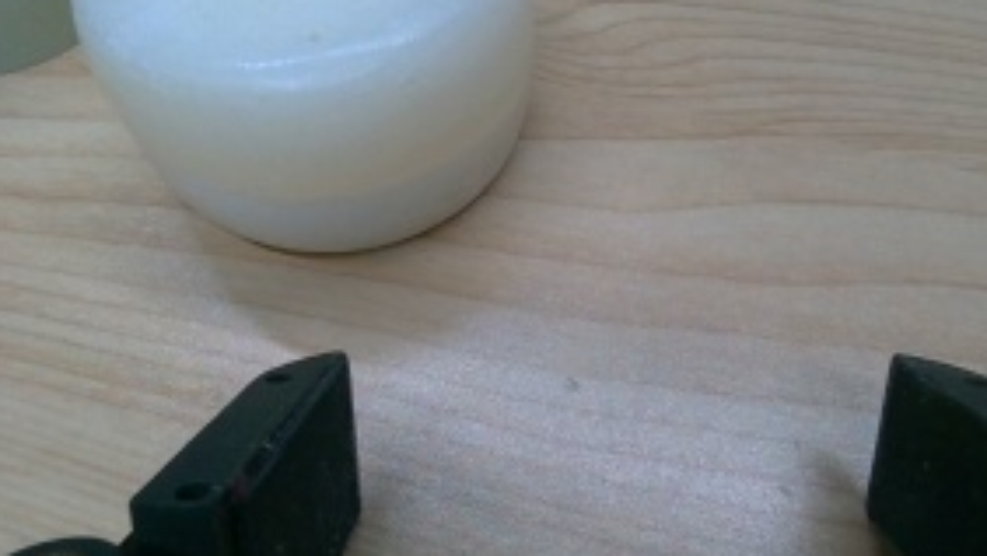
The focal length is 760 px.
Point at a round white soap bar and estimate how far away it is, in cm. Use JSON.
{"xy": [320, 78], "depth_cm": 9.6}
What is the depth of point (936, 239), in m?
0.127
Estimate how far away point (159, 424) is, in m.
0.110
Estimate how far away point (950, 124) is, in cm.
13.9
